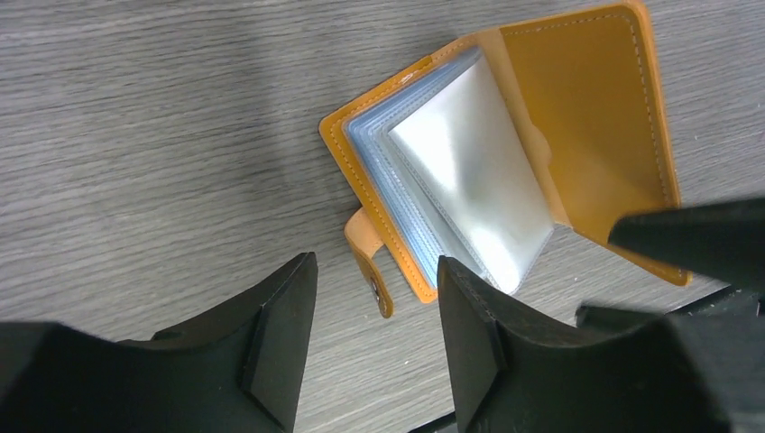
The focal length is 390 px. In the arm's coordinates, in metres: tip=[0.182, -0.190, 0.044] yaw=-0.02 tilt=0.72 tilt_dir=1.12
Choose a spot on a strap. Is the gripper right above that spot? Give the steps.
Strap: at (362, 236)
Going straight down, the gripper lands at: (352, 244)
Offset right in the image ≈ 0.005 m
Offset up in the image ≈ 0.004 m
Image right, in the arm's axes = (cos(yaw), sin(yaw)) = (cos(-0.02), sin(-0.02)) = (1.000, -0.020)
Image up, in the arm's axes = (-sin(yaw), cos(yaw)) = (0.020, 1.000)
Move = offset right × image right + offset up × image up = 0.005 × (1.000, -0.020) + 0.004 × (0.020, 1.000) = (0.005, 0.004) m
Target = tip + move = (0.182, -0.190) + (0.005, 0.004) = (0.187, -0.186) m
Length of the move = √(0.005² + 0.004²) = 0.006 m
Lined up (within 0.02 m)? 0.006 < 0.02, so yes
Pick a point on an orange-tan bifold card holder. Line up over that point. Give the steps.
Orange-tan bifold card holder: at (505, 143)
Going straight down, the gripper lands at: (352, 244)
Offset right in the image ≈ 0.066 m
Offset up in the image ≈ 0.045 m
Image right, in the arm's axes = (cos(yaw), sin(yaw)) = (cos(-0.02), sin(-0.02)) = (1.000, -0.020)
Image up, in the arm's axes = (-sin(yaw), cos(yaw)) = (0.020, 1.000)
Move = offset right × image right + offset up × image up = 0.066 × (1.000, -0.020) + 0.045 × (0.020, 1.000) = (0.067, 0.044) m
Target = tip + move = (0.182, -0.190) + (0.067, 0.044) = (0.249, -0.146) m
Length of the move = √(0.067² + 0.044²) = 0.080 m
Lined up already (within 0.02 m)? 0.080 ≥ 0.02, so no
